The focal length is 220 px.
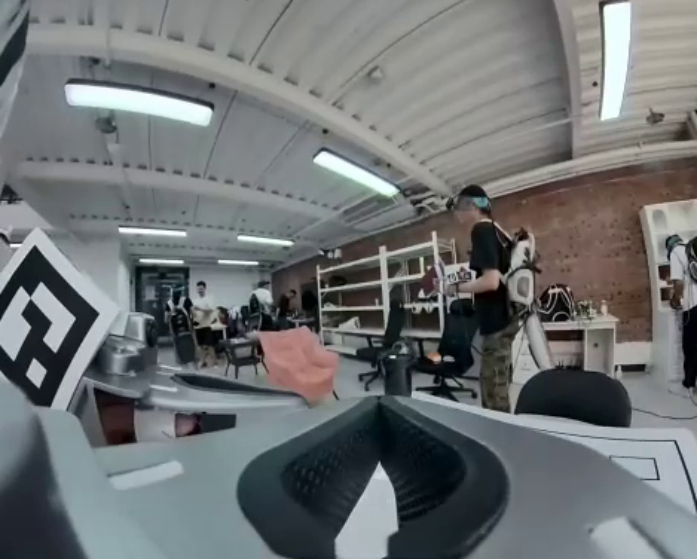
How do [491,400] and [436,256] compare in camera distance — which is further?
[436,256]

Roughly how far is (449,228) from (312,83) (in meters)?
2.76

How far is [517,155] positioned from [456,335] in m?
2.50

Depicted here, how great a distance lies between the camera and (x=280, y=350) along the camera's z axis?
2.35 metres

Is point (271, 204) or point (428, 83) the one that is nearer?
point (428, 83)

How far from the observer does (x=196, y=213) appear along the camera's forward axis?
3752mm

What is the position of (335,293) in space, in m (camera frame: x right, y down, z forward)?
(-0.310, 0.324, 5.158)

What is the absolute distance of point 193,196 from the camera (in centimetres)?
318.6

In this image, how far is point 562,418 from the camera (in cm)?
51.9

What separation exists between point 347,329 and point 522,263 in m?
3.64

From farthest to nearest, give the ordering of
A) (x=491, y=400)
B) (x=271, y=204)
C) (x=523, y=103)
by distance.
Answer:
1. (x=271, y=204)
2. (x=523, y=103)
3. (x=491, y=400)

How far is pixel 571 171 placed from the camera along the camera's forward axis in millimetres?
1775

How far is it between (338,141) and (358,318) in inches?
126.53

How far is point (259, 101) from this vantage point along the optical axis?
5.519 feet

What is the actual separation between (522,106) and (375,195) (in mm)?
2346

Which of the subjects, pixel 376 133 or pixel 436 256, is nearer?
pixel 376 133

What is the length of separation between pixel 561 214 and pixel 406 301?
2.74 m

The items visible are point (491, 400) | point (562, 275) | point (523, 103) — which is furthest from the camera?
point (562, 275)

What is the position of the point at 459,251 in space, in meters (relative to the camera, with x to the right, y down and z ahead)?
(1.708, -0.435, 3.187)

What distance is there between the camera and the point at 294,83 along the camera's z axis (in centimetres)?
152.9

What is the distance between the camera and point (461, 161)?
2.57 metres

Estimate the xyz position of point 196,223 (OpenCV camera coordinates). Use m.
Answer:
(-3.100, -1.127, 4.186)

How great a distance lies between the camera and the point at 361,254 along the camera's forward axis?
4.86m
